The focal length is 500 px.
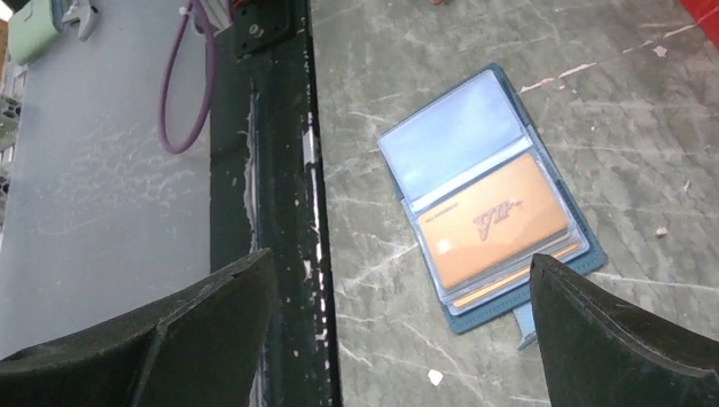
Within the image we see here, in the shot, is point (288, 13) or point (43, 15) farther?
point (43, 15)

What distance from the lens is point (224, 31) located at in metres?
0.530

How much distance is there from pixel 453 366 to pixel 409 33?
253mm

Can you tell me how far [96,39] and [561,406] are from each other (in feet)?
2.423

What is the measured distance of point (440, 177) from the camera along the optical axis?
33.1 cm

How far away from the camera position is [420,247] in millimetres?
327

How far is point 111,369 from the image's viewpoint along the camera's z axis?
0.251 feet

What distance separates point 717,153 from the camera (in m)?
0.250

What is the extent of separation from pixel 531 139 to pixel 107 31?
597mm

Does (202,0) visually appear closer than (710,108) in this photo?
No

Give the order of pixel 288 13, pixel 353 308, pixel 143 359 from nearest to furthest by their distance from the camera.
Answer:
pixel 143 359
pixel 353 308
pixel 288 13

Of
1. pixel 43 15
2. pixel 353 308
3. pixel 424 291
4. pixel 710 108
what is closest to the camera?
pixel 710 108

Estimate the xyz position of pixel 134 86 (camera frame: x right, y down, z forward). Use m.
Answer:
(-0.255, -0.134, 0.602)

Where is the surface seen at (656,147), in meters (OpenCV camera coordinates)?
(0.172, -0.033, 0.269)

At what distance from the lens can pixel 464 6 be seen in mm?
370

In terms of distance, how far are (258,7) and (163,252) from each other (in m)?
0.252

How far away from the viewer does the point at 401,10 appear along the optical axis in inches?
15.97

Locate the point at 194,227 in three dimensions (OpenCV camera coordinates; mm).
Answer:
(-149, 22, 476)

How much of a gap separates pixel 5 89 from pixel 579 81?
853 mm

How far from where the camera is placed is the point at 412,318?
33.1cm

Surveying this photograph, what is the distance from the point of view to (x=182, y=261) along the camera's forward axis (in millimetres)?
473

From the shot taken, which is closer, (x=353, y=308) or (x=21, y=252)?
(x=353, y=308)

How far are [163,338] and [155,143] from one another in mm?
498
